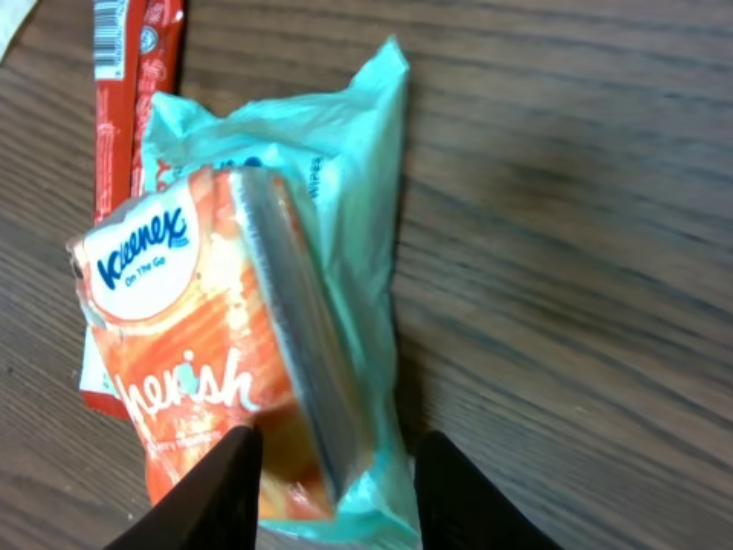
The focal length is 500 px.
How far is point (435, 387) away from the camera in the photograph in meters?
0.141

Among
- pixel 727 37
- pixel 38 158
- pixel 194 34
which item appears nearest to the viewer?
pixel 727 37

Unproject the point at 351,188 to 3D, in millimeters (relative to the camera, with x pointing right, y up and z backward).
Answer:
(-4, 20, -116)

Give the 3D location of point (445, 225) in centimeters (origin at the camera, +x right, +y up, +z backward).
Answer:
(2.1, 1.3, -13.5)

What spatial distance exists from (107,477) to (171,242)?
0.136 metres

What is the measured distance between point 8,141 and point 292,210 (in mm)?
148

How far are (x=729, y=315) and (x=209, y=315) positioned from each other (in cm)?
11.6

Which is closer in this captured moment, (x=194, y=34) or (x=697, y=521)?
(x=697, y=521)

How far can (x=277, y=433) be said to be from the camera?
0.100 metres

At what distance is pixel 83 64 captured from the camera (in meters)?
0.169

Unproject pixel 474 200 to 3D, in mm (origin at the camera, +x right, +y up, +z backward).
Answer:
(28, 20, -132)

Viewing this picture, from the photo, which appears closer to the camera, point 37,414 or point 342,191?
point 342,191

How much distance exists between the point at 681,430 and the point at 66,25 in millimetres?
227

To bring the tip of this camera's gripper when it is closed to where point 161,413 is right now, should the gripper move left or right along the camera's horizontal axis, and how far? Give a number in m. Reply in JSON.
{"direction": "left", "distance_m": 0.040}

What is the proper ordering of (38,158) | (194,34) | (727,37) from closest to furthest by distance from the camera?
(727,37) → (194,34) → (38,158)

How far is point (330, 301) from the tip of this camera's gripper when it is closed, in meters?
0.035

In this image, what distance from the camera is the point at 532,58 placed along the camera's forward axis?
0.406 feet

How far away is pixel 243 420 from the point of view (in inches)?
3.95

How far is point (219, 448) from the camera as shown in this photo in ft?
0.264

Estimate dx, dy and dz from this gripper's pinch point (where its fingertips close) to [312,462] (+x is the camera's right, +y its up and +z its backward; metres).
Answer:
(-0.006, -0.004, -0.006)

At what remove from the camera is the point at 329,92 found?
14.1 cm

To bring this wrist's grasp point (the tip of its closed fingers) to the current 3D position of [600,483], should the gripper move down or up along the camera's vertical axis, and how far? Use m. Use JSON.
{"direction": "down", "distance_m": 0.019}

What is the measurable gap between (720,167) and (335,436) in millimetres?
104

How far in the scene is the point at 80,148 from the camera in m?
0.173

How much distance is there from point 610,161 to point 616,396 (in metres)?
0.058

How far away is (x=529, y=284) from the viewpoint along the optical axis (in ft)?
0.426

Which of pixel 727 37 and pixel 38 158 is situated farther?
pixel 38 158
